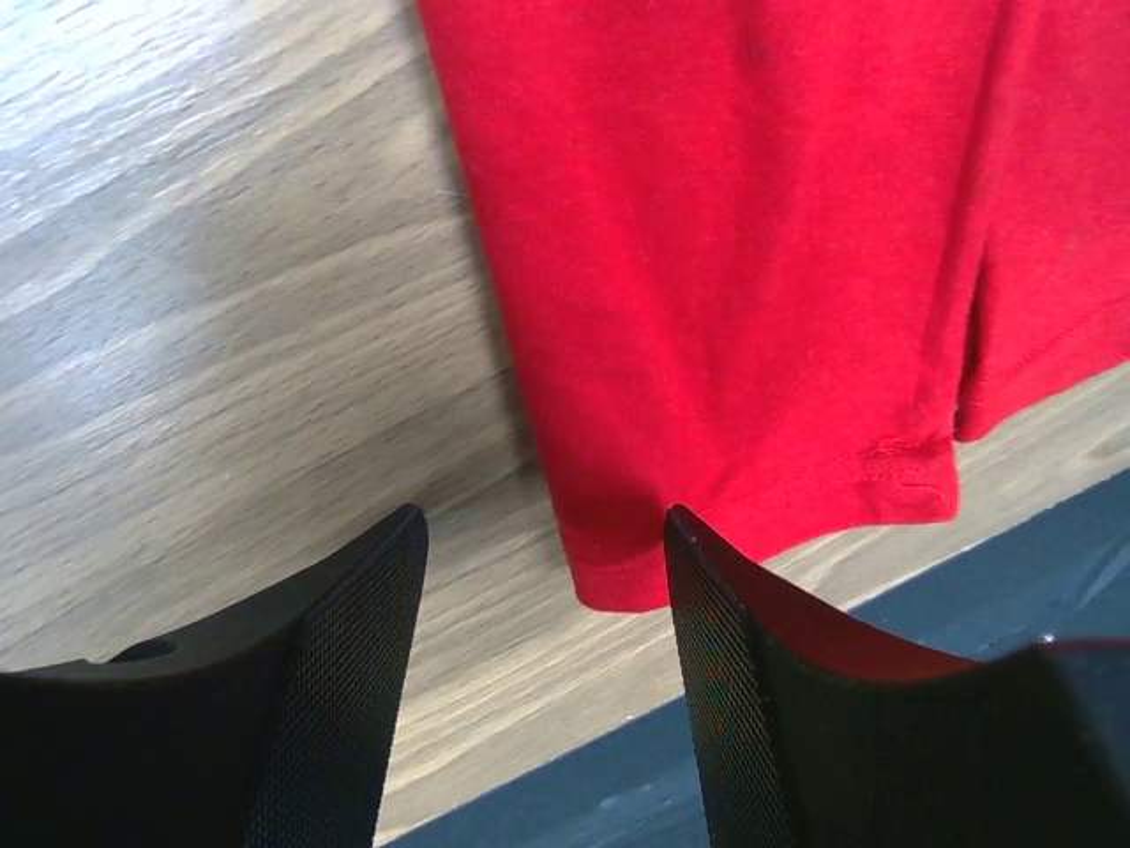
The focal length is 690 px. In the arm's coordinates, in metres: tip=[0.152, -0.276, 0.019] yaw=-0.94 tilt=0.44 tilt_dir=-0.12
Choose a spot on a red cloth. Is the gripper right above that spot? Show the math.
Red cloth: pixel (802, 239)
Going straight down, the gripper lands at: (531, 483)
Offset right in the picture ≈ 0.058 m
Offset up in the picture ≈ 0.052 m
Picture right, in the arm's axes = (cos(yaw), sin(yaw)) = (cos(-0.94), sin(-0.94)) = (0.590, -0.808)
Picture up, in the arm's axes = (-sin(yaw), cos(yaw)) = (0.808, 0.590)
Move = offset right × picture right + offset up × picture up = 0.058 × (0.590, -0.808) + 0.052 × (0.808, 0.590) = (0.076, -0.016) m
Goal = tip + move = (0.152, -0.276) + (0.076, -0.016) = (0.228, -0.292) m
Distance to move = √(0.076² + (-0.016)²) = 0.078 m
Lined up (within 0.02 m)? 0.078 ≥ 0.02, so no
